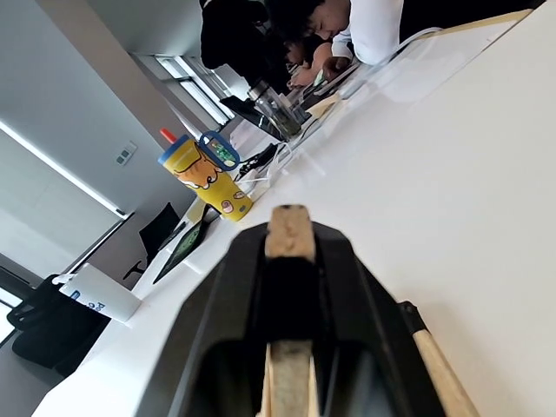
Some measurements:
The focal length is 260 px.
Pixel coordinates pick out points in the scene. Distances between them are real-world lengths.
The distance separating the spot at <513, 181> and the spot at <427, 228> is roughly 6.0 centimetres.
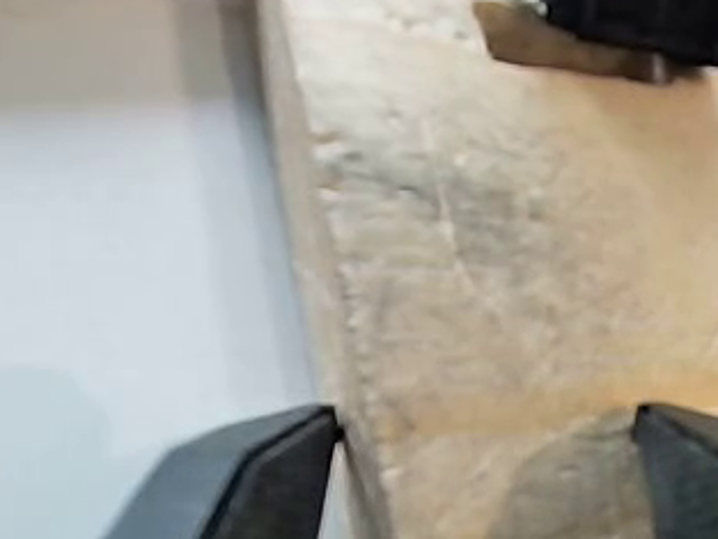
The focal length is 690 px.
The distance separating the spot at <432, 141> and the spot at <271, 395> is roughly 5.0 centimetres.
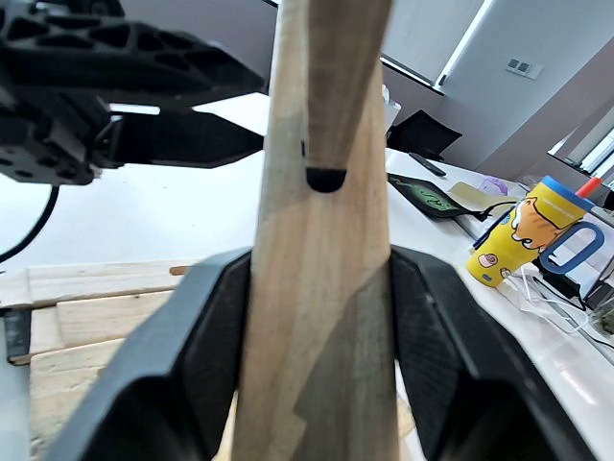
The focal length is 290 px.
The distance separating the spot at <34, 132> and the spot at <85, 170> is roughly 2.8 centimetres.
